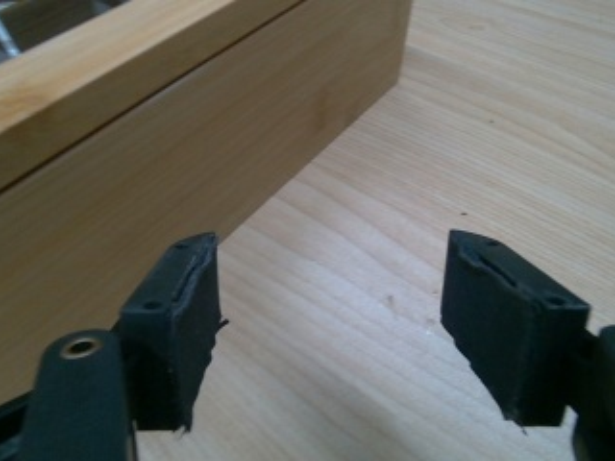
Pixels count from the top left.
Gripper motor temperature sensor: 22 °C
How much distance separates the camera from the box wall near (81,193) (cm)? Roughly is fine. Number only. 11
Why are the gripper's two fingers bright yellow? The gripper's fingers are not yellow; they are black.
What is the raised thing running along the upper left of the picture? It is a light wooden side or wall, like that of a box.
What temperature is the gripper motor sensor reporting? 22 °C
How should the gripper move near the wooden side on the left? Slowly, without bumping it.
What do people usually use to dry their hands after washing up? A towel
